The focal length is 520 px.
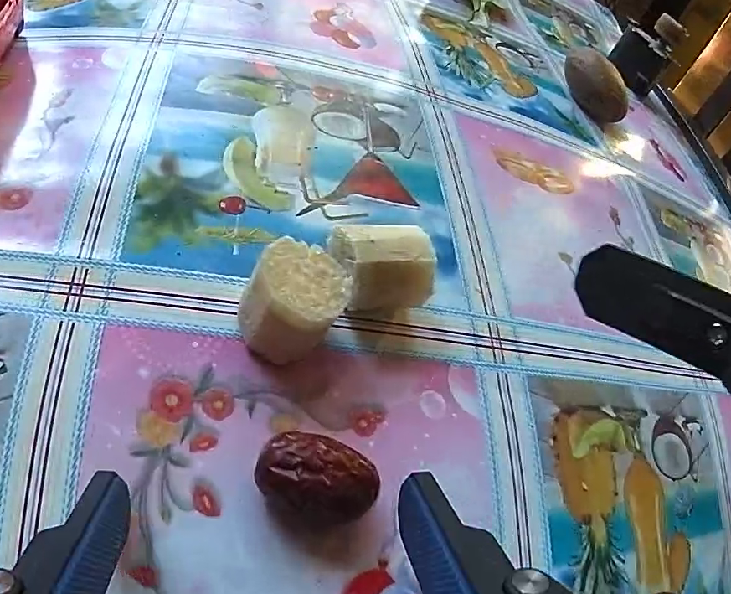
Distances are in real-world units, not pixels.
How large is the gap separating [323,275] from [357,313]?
2.9 centimetres

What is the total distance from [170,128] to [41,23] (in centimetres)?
11.7

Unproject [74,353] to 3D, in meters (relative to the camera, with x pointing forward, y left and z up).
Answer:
(0.125, 0.080, -0.015)

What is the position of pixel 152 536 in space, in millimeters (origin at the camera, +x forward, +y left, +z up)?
(108, 50, -59)

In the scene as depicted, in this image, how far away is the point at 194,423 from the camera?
12.8 centimetres

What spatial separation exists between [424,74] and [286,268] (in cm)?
19.1

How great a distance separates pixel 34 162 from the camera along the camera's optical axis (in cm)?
15.5

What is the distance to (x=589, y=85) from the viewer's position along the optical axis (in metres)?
0.327

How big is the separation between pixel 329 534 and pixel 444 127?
19.8cm

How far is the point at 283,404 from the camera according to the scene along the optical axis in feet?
0.463

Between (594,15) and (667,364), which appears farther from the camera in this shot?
(594,15)

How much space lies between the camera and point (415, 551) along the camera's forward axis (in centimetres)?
10.4

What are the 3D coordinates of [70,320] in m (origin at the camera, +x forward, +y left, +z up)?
(0.130, 0.083, -0.006)

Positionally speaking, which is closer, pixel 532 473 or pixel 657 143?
pixel 532 473

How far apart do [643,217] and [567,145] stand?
64mm

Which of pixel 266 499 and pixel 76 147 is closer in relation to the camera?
pixel 266 499

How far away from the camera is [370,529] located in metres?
0.130

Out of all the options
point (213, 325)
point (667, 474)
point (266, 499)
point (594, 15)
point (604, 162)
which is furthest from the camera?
point (594, 15)

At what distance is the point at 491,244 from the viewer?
0.698ft

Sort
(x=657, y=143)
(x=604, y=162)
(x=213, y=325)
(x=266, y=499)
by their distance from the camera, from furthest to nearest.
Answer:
(x=657, y=143) > (x=604, y=162) > (x=213, y=325) > (x=266, y=499)

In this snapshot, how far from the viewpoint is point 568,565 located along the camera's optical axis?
0.478 feet

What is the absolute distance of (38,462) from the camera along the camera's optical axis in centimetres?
10.6

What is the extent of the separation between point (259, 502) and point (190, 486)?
0.019 m
